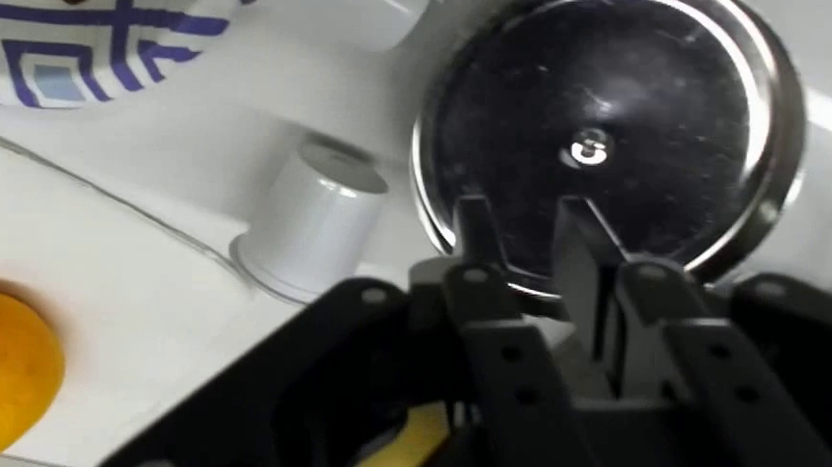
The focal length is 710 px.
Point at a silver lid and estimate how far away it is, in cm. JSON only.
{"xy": [609, 92], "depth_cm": 23.5}
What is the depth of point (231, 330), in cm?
30.7
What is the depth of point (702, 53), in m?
0.224
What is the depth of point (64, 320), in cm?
29.7
